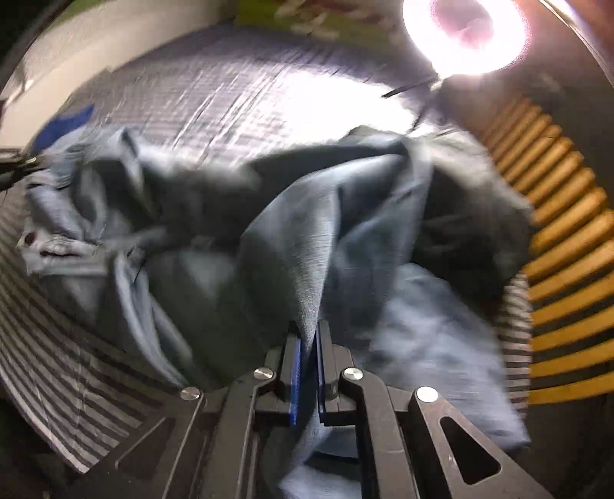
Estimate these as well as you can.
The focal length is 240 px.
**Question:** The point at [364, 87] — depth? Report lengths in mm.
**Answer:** around 480 mm

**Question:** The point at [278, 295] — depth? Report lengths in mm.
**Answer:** around 109 mm

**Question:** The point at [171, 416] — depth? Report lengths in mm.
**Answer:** around 45 mm

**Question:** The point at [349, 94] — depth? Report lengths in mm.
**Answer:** around 438 mm

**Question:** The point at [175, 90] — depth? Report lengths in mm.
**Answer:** around 363 mm

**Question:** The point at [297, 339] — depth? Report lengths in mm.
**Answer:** around 90 mm

